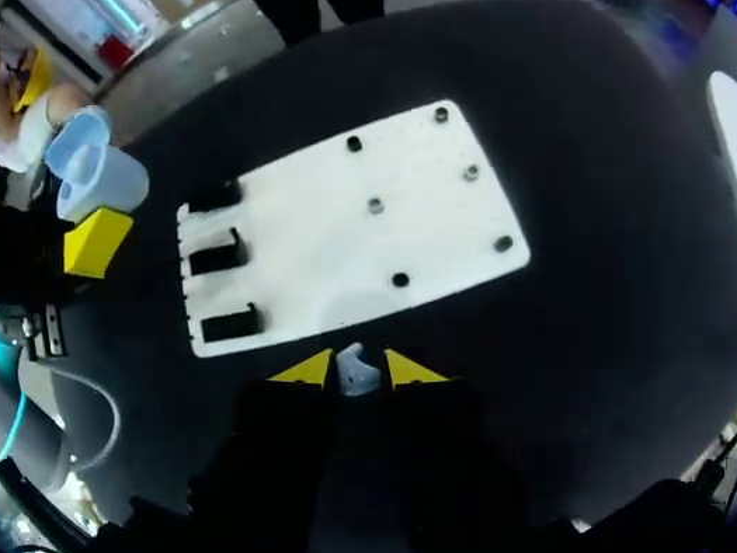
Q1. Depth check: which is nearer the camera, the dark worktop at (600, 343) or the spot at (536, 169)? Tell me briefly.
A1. The dark worktop at (600, 343).

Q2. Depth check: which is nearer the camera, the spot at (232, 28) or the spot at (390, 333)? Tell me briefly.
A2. The spot at (390, 333).

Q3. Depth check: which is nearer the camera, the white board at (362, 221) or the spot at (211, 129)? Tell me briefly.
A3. The white board at (362, 221).

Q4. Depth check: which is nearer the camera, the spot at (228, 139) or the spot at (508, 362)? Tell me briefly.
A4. The spot at (508, 362).

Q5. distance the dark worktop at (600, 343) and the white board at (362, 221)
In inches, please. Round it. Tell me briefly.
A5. approx 9 inches

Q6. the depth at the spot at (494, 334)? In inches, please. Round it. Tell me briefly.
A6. 8 inches from the camera.

